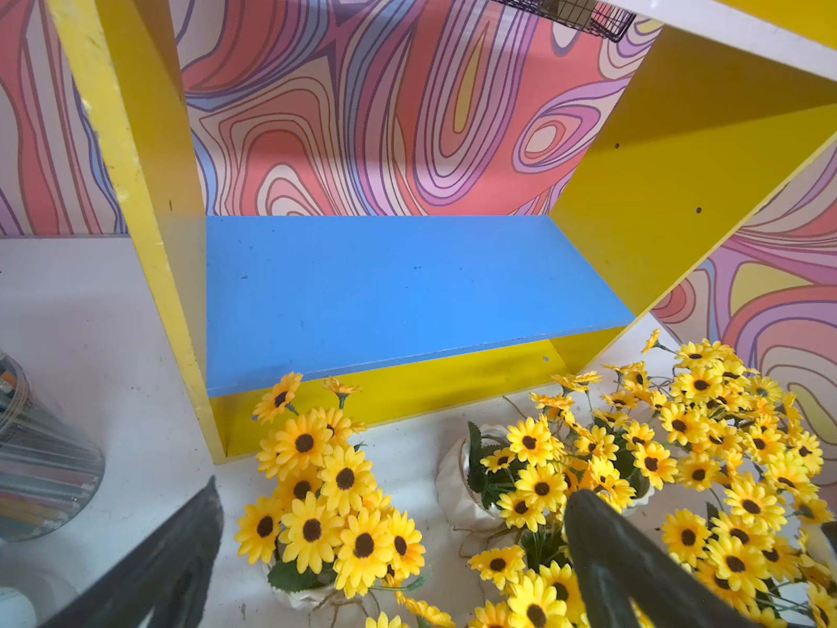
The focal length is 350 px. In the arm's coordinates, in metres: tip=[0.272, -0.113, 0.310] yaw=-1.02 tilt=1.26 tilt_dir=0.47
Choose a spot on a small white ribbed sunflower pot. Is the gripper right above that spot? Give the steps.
Small white ribbed sunflower pot: pixel (467, 515)
Where the gripper would land: (315, 609)
Gap right in the image ≈ 0.147 m
Gap up in the image ≈ 0.079 m
Image right, in the arm's axes = (cos(yaw), sin(yaw)) = (cos(-1.02), sin(-1.02)) = (0.523, -0.852)
Image up, in the arm's axes = (-sin(yaw), cos(yaw)) = (0.852, 0.523)
Move = gap right · image right + gap up · image up = 0.147 · (0.523, -0.852) + 0.079 · (0.852, 0.523) = (0.144, -0.084) m
Goal = tip + move = (0.272, -0.113) + (0.144, -0.084) = (0.416, -0.197) m
Length of the move = √(0.144² + (-0.084)²) = 0.167 m
Lined up (within 0.02 m)? 0.167 ≥ 0.02, so no
